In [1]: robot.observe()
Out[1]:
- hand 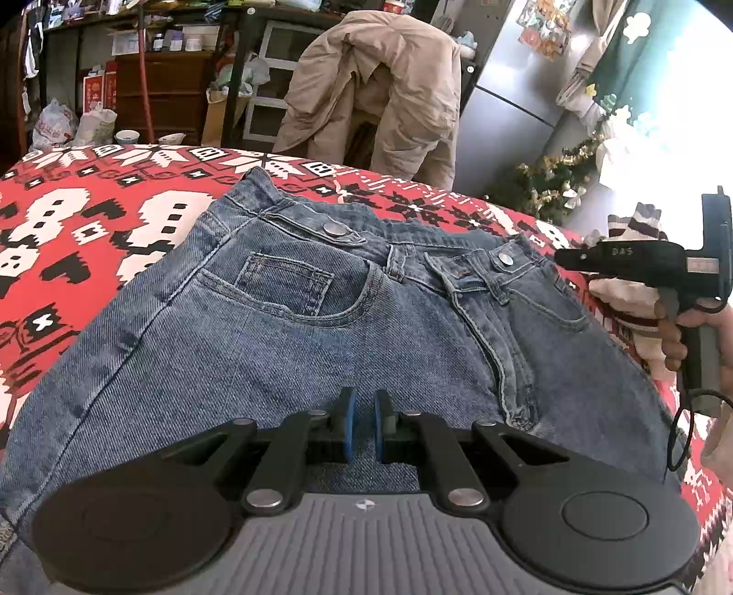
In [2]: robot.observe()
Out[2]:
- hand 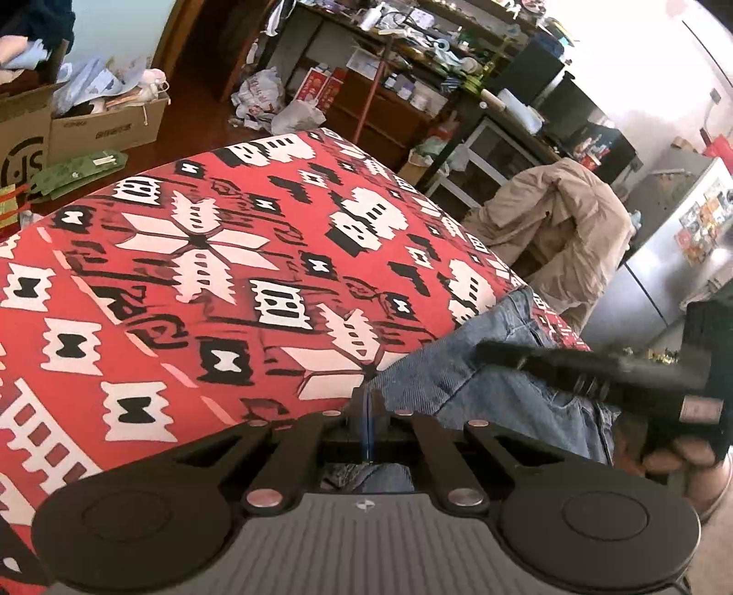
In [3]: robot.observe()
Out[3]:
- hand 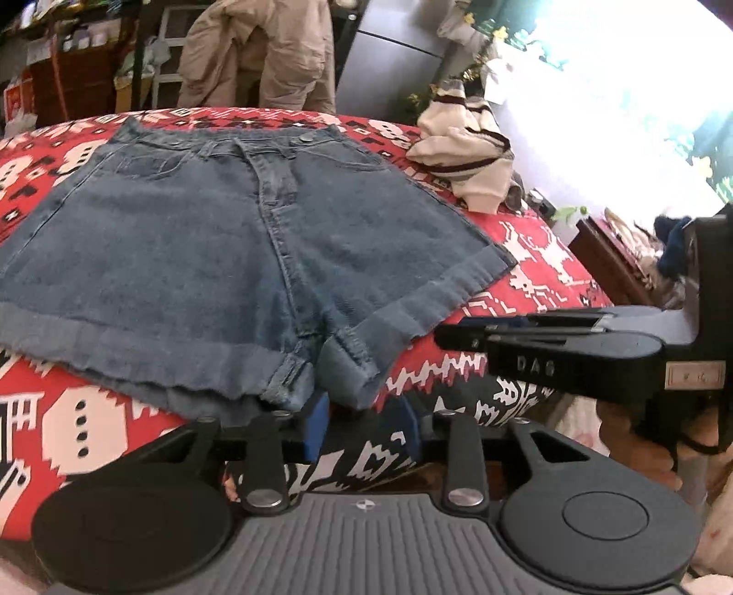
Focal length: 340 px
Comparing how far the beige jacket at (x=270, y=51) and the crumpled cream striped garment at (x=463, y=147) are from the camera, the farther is the beige jacket.
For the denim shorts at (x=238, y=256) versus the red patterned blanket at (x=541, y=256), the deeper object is the red patterned blanket.
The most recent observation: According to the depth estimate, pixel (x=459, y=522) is 5 cm from the camera.
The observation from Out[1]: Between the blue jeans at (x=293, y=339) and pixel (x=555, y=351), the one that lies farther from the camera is pixel (x=555, y=351).
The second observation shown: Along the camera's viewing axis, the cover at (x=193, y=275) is 17 cm out.
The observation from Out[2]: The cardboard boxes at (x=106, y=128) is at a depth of 73 cm.
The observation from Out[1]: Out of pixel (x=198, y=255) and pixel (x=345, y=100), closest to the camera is pixel (x=198, y=255).
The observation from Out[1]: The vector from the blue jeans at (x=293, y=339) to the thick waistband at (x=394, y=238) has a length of 15 cm.
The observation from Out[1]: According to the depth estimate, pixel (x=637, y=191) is 96 cm from the camera.
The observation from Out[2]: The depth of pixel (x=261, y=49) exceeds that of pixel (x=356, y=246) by 111 cm.
